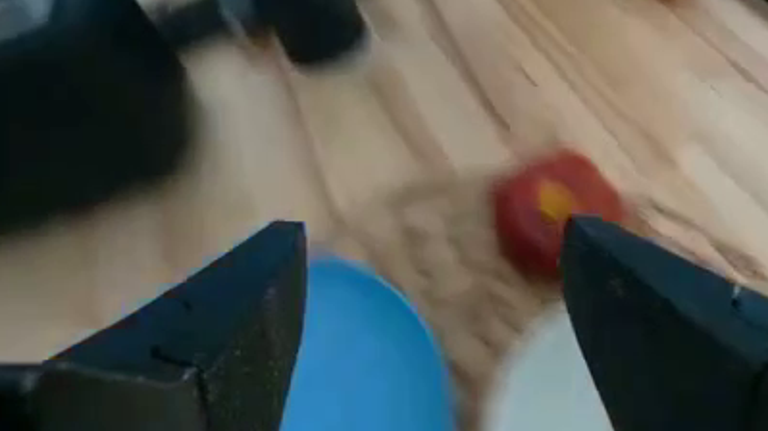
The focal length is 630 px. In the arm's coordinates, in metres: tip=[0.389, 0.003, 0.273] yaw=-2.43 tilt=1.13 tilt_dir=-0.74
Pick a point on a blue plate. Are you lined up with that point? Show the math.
Blue plate: pixel (368, 408)
Where the gripper would land if lowered straight down: below the image
Error right in the image ≈ -0.078 m
Error up in the image ≈ 0.061 m
Image right, in the arm's axes = (cos(yaw), sin(yaw)) = (cos(-2.43), sin(-2.43)) = (-0.757, -0.653)
Image up, in the arm's axes = (-sin(yaw), cos(yaw)) = (0.653, -0.757)
Move = error right · image right + error up · image up = -0.078 · (-0.757, -0.653) + 0.061 · (0.653, -0.757) = (0.099, 0.005) m
Target = tip + move = (0.389, 0.003) + (0.099, 0.005) = (0.488, 0.008) m
Length of the move = √(0.099² + 0.005²) = 0.099 m
Lined up (within 0.02 m)? 0.099 ≥ 0.02, so no
